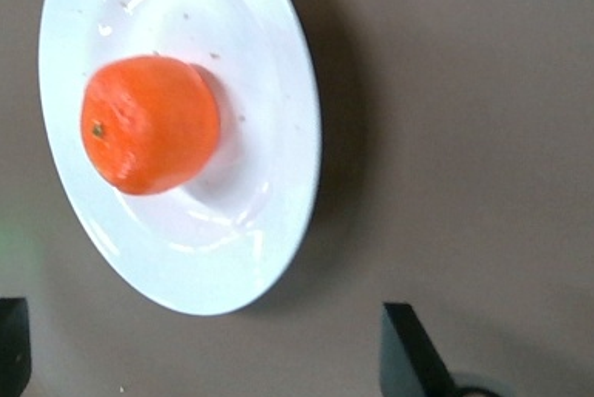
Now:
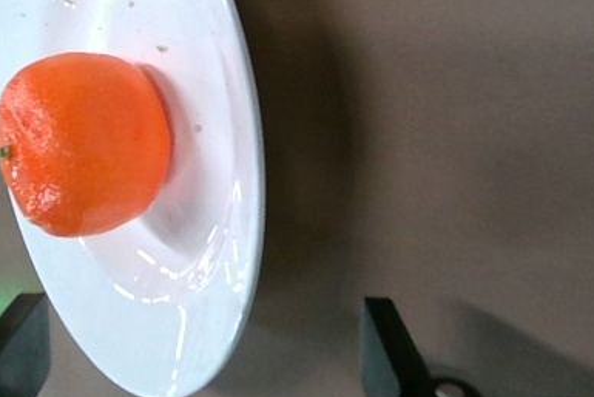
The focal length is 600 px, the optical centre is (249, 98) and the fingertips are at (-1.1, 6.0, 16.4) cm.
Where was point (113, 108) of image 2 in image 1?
[185, 102]
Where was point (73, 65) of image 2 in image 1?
[156, 67]
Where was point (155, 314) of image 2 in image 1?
[194, 255]
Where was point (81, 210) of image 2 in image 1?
[155, 177]
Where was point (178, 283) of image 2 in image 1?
[216, 233]
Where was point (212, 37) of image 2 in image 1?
[267, 55]
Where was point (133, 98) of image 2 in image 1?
[197, 94]
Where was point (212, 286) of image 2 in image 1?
[253, 235]
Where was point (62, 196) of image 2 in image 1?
[146, 166]
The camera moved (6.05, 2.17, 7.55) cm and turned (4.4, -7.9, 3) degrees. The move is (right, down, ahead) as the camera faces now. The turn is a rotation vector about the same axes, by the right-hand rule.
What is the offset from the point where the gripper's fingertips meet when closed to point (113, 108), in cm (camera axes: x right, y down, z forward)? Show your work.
In image 1: (185, 102)
Lens distortion: small
Corrected for the turn = (185, 102) rotated by (-4.4, 7.9, -3) degrees = (269, 149)
Parallax in x = 269 - 113 = 156 px
Pixels from centre = 269 - 249 = 20 px
Depth = (focal length · move right - pixels from centre · move ahead) / parallax = (600 · 6.05 - 20 · 7.55) / 156 = (3630 - 151) / 156 = 3479 / 156 = 22.3 cm
Right of the camera = (x - centre x) · depth / focal length = (113 - 249) · 22.3 / 600 = -5.1 cm
Down from the camera = (y - centre y) · depth / focal length = (108 - 98) · 22.3 / 600 = 0.4 cm
Offset = (right, down, depth) - fingertips = (-5.1, 0.4, 22.3) - (-1.1, 6.0, 16.4) = (-4.0, -5.6, 5.9) cm
Is that point where the fingertips would close? no
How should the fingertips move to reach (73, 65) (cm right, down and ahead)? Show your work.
In image 1: (156, 67)
Lens distortion: small
Corrected for the turn = (156, 67) rotated by (-4.4, 7.9, -3) degrees = (239, 116)
Parallax in x = 239 - 73 = 166 px
Pixels from centre = 239 - 249 = -10 px
Depth = (focal length · move right - pixels from centre · move ahead) / parallax = (600 · 6.05 - (-10) · 7.55) / 166 = (3630 - (-75.5)) / 166 = 3705.5 / 166 = 22.3 cm
Right of the camera = (x - centre x) · depth / focal length = (73 - 249) · 22.3 / 600 = -6.5 cm
Down from the camera = (y - centre y) · depth / focal length = (65 - 98) · 22.3 / 600 = -1.2 cm
Offset = (right, down, depth) - fingertips = (-6.5, -1.2, 22.3) - (-1.1, 6.0, 16.4) = (-5.4, -7.2, 5.9) cm
Is that point where the fingertips would close? no
